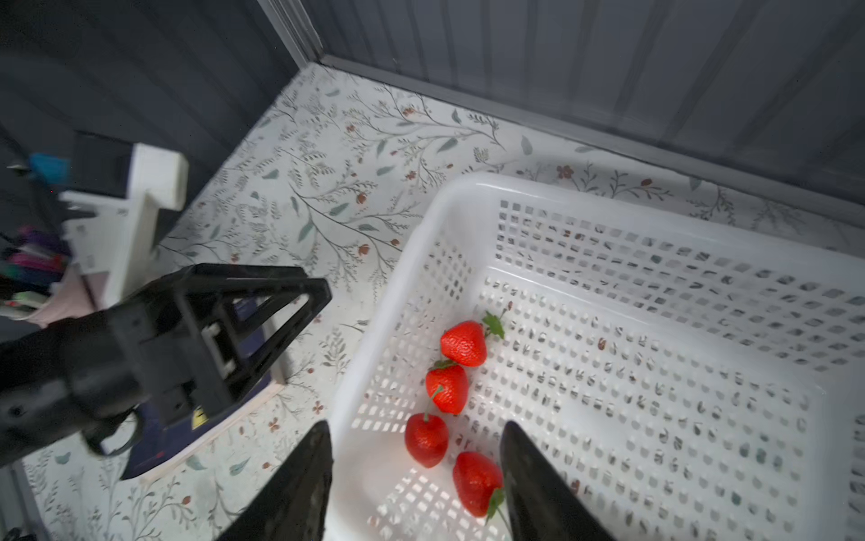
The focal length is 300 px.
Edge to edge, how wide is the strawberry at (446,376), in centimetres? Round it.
About 4 centimeters.
